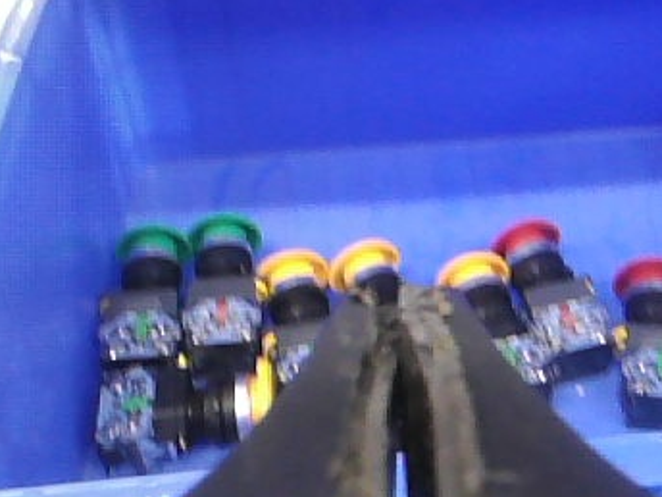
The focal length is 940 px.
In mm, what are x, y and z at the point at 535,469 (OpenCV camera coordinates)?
(16, 17, 76)

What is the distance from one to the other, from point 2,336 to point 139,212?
205mm

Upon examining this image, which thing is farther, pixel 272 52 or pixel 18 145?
pixel 272 52

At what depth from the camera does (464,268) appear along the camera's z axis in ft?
1.547

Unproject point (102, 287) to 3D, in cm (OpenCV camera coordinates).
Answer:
(-11.2, 1.8, 48.0)

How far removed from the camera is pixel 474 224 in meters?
0.528

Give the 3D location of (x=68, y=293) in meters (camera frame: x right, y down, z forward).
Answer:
(-0.113, 0.019, 0.424)

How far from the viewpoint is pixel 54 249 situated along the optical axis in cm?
41.0

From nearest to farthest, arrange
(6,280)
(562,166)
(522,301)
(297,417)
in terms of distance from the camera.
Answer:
(297,417)
(6,280)
(522,301)
(562,166)

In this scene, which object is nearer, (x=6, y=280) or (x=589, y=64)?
(x=6, y=280)

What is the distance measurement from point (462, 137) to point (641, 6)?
13.0 cm

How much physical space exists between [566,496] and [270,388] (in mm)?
361

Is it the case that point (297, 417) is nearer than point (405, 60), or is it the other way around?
point (297, 417)

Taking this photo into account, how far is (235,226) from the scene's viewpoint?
0.493 metres

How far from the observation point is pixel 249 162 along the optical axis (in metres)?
0.569

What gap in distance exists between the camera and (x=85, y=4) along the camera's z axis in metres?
0.473

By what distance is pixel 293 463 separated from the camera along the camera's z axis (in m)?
0.079

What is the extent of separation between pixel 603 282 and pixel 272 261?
0.570 feet

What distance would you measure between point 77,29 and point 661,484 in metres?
0.343

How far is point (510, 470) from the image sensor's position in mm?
75

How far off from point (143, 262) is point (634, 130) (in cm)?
30.4

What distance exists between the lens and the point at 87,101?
472 millimetres

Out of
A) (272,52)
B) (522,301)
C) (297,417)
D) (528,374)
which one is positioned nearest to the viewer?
(297,417)
